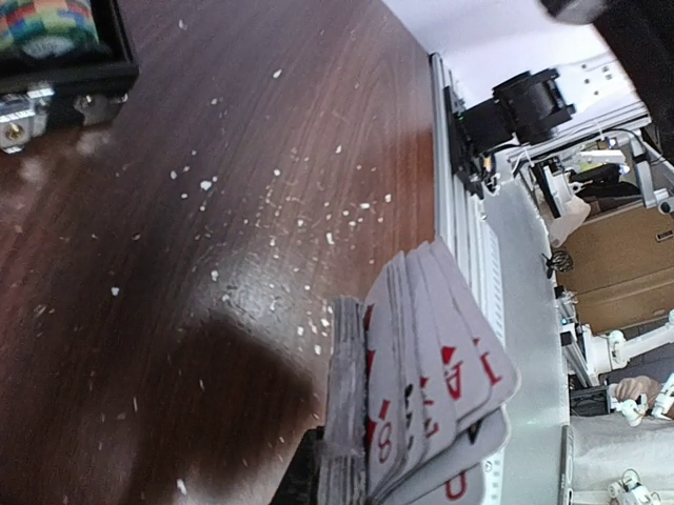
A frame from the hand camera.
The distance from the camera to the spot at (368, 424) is 0.076 m.
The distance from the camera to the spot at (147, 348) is 0.107 m.
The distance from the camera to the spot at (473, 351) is 0.069 m.
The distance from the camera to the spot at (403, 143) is 0.306 m.
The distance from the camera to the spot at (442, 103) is 0.432 m.
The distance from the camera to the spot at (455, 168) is 0.380 m.
